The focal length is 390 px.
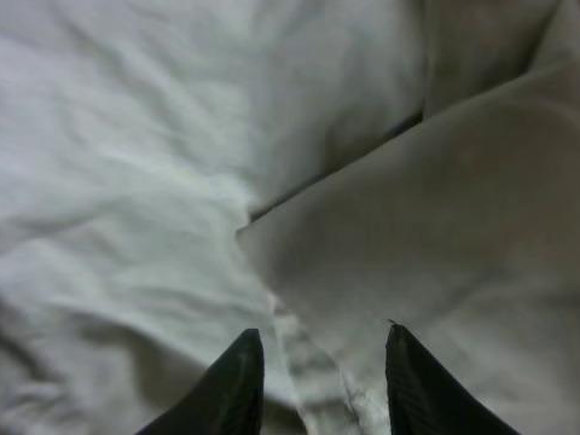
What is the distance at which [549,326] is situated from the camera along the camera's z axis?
0.475 ft

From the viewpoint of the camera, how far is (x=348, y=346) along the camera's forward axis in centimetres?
14.4

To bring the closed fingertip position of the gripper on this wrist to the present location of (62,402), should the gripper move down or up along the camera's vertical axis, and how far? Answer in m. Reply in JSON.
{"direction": "down", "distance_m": 0.037}

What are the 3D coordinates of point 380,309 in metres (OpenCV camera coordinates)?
(0.033, 0.034, 0.142)

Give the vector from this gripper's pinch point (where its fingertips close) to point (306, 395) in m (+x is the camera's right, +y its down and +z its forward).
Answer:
(-0.001, 0.036, 0.059)

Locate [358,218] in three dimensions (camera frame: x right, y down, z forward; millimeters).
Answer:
(25, 0, 142)

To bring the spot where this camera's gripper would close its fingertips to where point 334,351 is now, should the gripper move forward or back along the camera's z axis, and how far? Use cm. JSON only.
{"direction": "forward", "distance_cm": 5.1}

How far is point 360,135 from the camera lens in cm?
15.2

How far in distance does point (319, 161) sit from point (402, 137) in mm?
33

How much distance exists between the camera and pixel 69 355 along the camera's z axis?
15.5 cm

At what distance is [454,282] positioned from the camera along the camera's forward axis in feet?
0.462

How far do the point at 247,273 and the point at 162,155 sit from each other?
0.055 m

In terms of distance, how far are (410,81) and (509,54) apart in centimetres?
3.8

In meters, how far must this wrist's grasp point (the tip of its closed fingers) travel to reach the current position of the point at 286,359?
0.064

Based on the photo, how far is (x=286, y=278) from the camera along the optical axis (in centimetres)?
14.3

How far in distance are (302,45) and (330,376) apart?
0.126 meters

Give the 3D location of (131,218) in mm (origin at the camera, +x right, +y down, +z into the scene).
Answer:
(-59, 0, 151)

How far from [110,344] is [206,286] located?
42 millimetres

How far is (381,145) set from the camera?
15.1 cm

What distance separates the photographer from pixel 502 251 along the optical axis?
140 millimetres

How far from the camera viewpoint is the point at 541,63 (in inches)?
5.42

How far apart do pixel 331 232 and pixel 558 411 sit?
0.121 metres
